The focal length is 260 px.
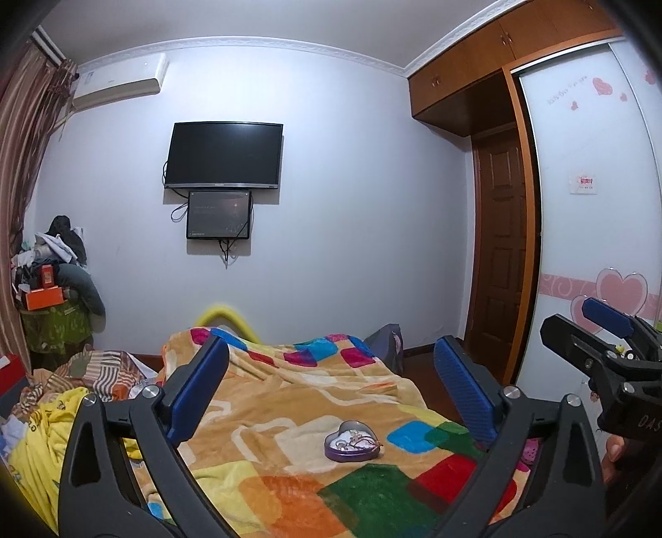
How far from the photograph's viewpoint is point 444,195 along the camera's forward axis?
2.00 meters

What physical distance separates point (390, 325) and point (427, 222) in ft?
2.91

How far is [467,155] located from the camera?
2.02m

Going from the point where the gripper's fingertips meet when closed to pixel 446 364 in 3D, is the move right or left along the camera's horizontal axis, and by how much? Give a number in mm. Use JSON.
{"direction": "right", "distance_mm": 53}

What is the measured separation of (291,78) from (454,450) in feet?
6.97

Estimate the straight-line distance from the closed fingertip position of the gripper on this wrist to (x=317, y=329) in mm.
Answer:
1660

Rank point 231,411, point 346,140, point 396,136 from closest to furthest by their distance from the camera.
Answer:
point 231,411 < point 346,140 < point 396,136

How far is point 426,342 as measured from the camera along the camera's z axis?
2102 mm

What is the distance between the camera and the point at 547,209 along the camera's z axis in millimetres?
882

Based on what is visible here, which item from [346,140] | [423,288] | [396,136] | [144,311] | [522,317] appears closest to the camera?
[522,317]

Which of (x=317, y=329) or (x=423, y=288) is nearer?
(x=317, y=329)

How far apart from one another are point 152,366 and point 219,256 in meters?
0.83

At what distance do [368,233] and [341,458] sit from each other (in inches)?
61.34

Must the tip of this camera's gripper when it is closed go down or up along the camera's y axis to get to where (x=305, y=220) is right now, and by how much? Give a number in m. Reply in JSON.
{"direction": "up", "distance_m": 0.334}

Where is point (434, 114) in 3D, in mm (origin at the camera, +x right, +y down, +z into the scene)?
(829, -1236, 1669)

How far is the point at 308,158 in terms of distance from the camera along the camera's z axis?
1.59 metres

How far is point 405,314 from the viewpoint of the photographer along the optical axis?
1.98 m

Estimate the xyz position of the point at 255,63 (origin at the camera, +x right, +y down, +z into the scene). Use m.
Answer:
(-0.562, -1.498, 1.367)

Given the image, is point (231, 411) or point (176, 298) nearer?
point (231, 411)

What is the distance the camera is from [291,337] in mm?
1683

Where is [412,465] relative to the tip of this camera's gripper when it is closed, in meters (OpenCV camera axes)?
(0.142, 0.314, 0.199)

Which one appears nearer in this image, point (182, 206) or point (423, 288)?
point (182, 206)

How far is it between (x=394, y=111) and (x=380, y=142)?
360mm

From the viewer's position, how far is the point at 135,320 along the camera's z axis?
4.291 ft

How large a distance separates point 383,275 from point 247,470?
168.0cm

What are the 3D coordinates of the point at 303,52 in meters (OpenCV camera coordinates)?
(-0.225, -1.685, 1.462)

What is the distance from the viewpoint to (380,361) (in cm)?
91.6
